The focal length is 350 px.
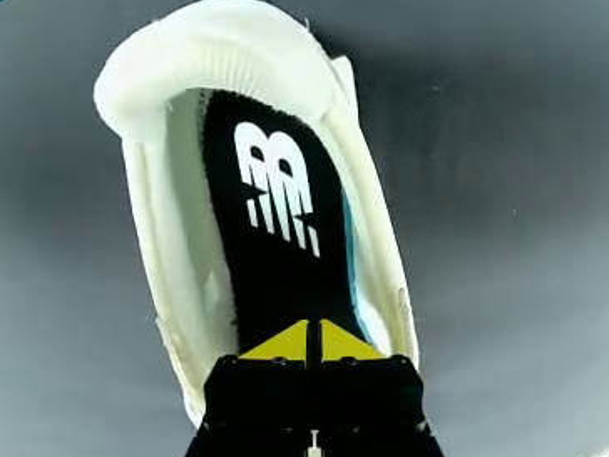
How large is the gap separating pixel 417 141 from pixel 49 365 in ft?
1.066

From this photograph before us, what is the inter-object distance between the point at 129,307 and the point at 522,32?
29.2cm

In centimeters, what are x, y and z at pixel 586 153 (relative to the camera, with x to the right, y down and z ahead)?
(19.0, -4.5, 17.7)

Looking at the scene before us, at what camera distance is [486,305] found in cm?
21.2

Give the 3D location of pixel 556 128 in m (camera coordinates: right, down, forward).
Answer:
(0.156, -0.058, 0.171)

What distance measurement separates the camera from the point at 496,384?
243 mm

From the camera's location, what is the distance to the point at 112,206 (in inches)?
7.03

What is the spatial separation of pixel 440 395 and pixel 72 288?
27.9 cm

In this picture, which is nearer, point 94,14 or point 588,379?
point 94,14

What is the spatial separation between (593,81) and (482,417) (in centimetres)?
29.0

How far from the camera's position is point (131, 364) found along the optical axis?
21.9cm

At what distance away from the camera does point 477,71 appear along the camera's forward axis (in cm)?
15.9

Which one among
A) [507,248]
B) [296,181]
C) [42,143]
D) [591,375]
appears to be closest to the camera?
[296,181]

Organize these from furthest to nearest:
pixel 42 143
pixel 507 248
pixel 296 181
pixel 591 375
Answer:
pixel 591 375 > pixel 507 248 > pixel 42 143 > pixel 296 181

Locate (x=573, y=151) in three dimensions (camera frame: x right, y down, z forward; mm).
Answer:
(175, -46, 177)

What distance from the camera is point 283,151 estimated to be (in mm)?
130

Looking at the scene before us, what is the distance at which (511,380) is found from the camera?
24.4cm

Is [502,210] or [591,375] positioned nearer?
[502,210]

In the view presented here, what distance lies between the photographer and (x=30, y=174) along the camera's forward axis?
0.555ft

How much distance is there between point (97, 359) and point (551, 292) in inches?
13.40

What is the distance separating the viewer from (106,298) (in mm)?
200

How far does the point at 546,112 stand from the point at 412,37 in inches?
3.84

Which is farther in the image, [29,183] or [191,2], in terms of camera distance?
[29,183]
